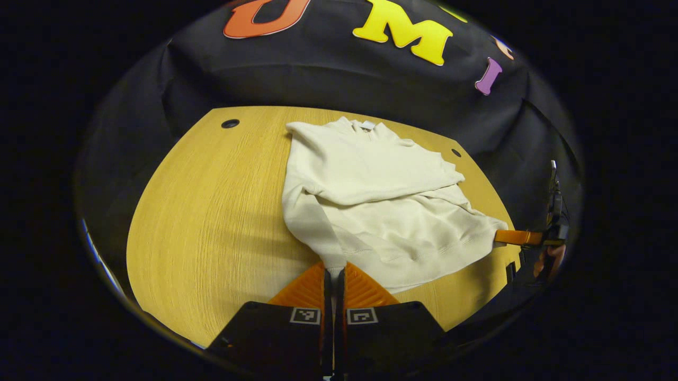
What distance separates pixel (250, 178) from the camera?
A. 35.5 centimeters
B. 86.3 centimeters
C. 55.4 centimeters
A. 35.5 centimeters
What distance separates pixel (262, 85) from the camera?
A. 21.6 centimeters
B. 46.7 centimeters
B. 46.7 centimeters
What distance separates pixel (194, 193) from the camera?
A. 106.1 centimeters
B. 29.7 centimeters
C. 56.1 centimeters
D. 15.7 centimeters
B. 29.7 centimeters
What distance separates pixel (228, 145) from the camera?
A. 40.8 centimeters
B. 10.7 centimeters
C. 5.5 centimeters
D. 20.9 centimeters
A. 40.8 centimeters
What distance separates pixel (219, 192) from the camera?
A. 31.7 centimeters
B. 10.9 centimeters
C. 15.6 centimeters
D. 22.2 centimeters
A. 31.7 centimeters
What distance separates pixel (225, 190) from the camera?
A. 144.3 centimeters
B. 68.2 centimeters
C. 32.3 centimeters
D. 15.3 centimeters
C. 32.3 centimeters
